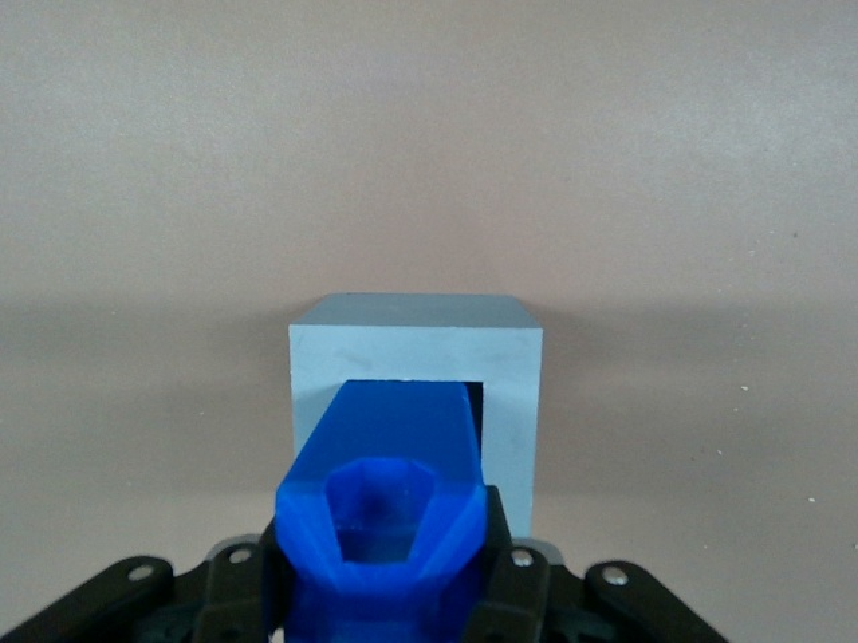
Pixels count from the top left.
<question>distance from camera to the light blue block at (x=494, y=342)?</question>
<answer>~182 mm</answer>
